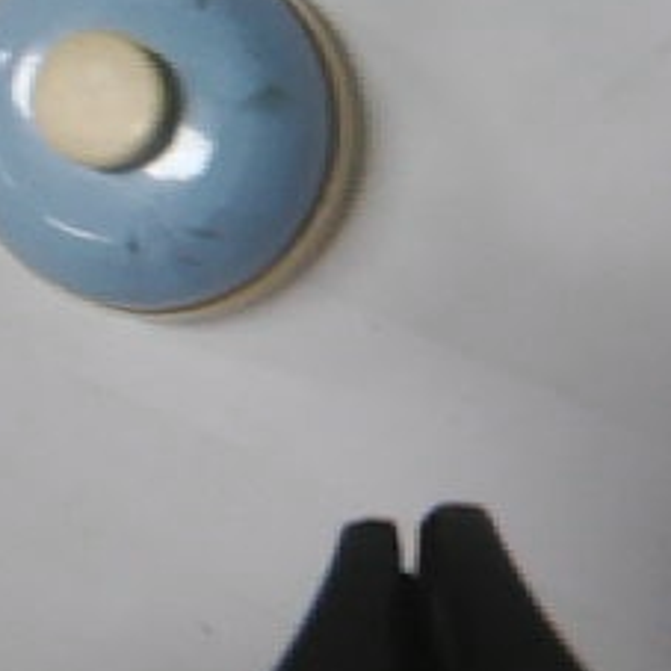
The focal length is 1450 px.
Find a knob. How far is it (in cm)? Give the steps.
Pixel: (96, 96)
Edge pixels: (31, 100), (172, 100)
Size in the image = 172 - 31 = 141 px
True size ~ 2.1 cm
Depth = focal length * true size / size in the image = 1450 * 2.1 / 141 = 21.6 cm
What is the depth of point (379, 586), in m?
0.099
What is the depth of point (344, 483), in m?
0.246
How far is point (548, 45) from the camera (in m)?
0.247
